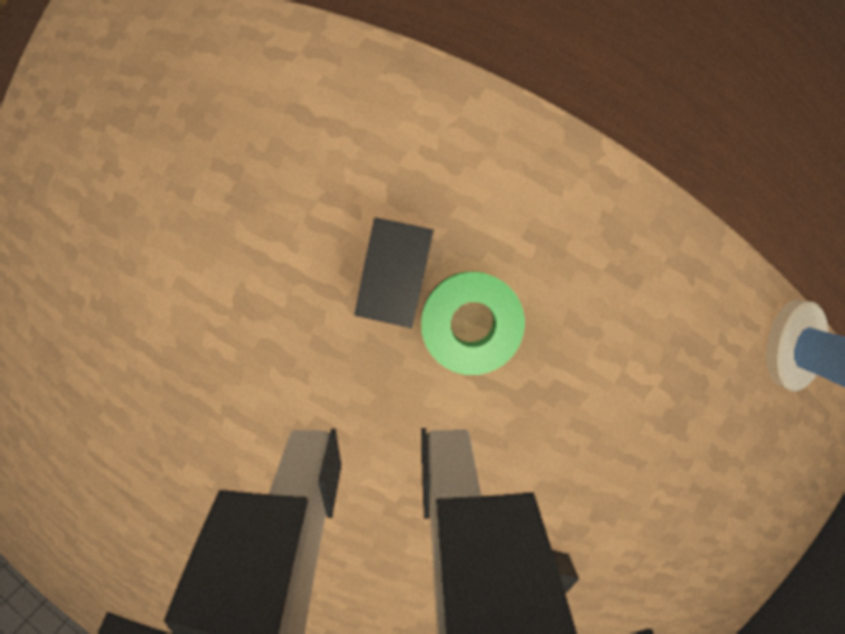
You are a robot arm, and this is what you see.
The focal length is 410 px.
The side-to-side move that centers the gripper on the roll of tape near <484, 347> is 5.9 centimetres to the right.
The lateral offset of the spot at <250, 86> from the gripper fingertips is 11.9 centimetres to the left.
The block near <393, 273> lies roughly 16.2 centimetres from the fingertips.
The left/right gap between the gripper fingers and the spot at <132, 207> measures 23.6 centimetres to the left.
To line the gripper up with the spot at <126, 413>, it needs to move 27.2 centimetres to the left.
